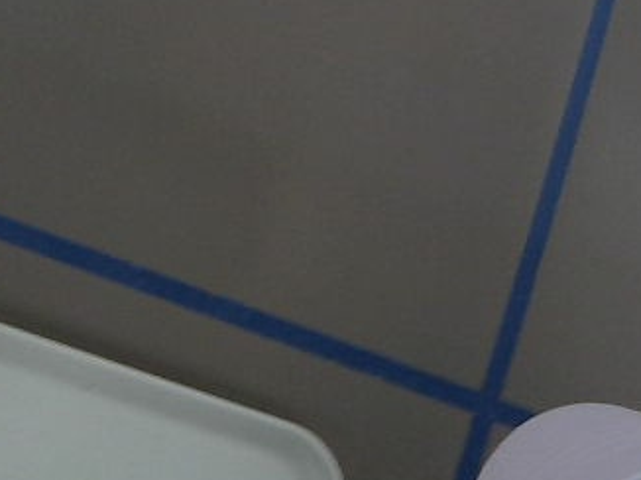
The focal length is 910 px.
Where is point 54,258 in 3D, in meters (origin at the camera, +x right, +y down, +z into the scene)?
(-0.112, 0.007, 0.405)

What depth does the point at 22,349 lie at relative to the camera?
390 millimetres

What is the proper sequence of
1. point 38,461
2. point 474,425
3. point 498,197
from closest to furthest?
point 38,461 → point 474,425 → point 498,197

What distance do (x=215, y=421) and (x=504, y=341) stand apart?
0.438ft

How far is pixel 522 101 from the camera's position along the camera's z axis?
451 millimetres

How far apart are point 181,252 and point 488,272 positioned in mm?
140

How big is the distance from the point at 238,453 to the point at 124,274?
9.0 centimetres

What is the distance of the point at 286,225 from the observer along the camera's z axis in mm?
421

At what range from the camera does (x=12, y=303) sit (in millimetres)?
399

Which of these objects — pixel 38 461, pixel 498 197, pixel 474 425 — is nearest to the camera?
pixel 38 461

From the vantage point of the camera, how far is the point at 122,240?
411mm

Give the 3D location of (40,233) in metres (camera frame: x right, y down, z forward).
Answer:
(-0.119, -0.004, 0.407)

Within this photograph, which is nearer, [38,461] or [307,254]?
[38,461]

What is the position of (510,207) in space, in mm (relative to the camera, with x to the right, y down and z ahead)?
(92, -15, 436)

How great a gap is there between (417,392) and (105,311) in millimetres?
139

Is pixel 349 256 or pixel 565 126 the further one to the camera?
pixel 565 126

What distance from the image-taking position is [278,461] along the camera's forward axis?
394 mm

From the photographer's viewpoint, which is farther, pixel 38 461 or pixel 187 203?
pixel 187 203

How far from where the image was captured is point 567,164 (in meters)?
0.445

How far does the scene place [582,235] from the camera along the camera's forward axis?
437 mm

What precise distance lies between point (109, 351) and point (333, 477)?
10.7 centimetres

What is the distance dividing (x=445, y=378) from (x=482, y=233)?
71 mm

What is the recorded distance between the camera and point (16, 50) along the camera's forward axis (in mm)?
426
